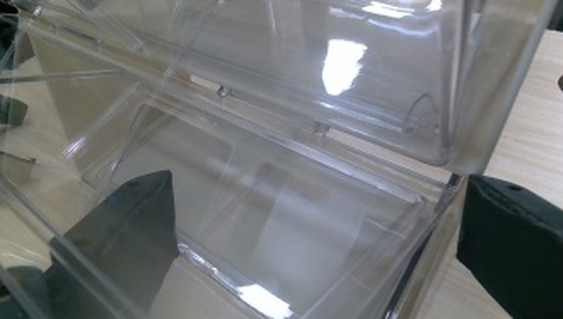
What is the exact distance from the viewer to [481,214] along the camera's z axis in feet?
0.290

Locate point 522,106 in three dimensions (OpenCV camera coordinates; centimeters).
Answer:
(19.6, -4.3, 29.9)

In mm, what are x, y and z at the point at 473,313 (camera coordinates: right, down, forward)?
(102, 82, 193)

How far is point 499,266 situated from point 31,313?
0.093 m

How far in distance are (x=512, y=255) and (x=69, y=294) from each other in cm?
9.0

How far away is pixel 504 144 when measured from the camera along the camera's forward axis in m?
0.273

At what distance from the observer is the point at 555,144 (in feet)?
0.876

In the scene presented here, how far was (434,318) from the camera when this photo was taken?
194 millimetres

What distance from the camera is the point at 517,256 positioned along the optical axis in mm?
78

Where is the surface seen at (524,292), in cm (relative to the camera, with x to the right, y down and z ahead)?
(5.1, 2.8, 7.6)

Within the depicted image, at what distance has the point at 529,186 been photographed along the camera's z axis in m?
0.244

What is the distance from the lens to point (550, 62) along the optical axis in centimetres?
33.7

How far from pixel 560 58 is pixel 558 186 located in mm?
163

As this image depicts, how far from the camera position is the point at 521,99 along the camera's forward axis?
30.5 centimetres

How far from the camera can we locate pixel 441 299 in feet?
0.657
